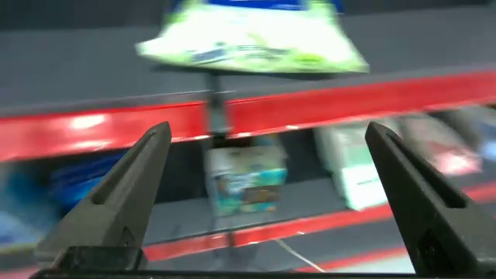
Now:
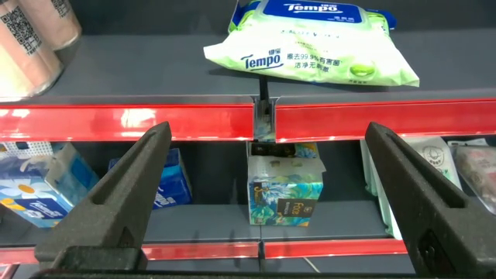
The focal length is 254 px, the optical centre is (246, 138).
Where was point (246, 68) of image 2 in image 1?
[190, 63]
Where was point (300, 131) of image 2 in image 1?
[254, 125]
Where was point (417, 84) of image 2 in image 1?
[366, 70]
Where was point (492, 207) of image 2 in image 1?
hidden
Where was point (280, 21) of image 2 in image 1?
[221, 10]
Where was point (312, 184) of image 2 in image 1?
[274, 170]
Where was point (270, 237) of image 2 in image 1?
[239, 225]
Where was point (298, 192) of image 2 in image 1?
[262, 180]
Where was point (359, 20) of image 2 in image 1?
[303, 7]
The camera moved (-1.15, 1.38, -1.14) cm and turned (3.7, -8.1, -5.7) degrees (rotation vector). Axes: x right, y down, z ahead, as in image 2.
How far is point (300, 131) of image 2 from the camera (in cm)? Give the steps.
Same point in image 1: (254, 125)
Lens distortion: small
Corrected for the turn = (254, 125) rotated by (-3.7, 8.1, 5.7) degrees = (291, 144)
Parallax in y = 144 - 131 = 13 px
Pixels from centre = 144 - 138 = 6 px
Depth = (focal length * move down - pixels from centre * move ahead) / parallax = (254 * 1.38 - 6 * (-1.14)) / 13 = (350.52 - (-6.84)) / 13 = 357.36 / 13 = 27.5 cm
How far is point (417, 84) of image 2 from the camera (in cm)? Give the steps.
Same point in image 1: (366, 70)
Lens distortion: small
Corrected for the turn = (366, 70) rotated by (-3.7, 8.1, 5.7) degrees = (417, 97)
Parallax in y = 97 - 84 = 13 px
Pixels from centre = 97 - 138 = -41 px
Depth = (focal length * move down - pixels from centre * move ahead) / parallax = (254 * 1.38 - (-41) * (-1.14)) / 13 = (350.52 - 46.74) / 13 = 303.78 / 13 = 23.4 cm
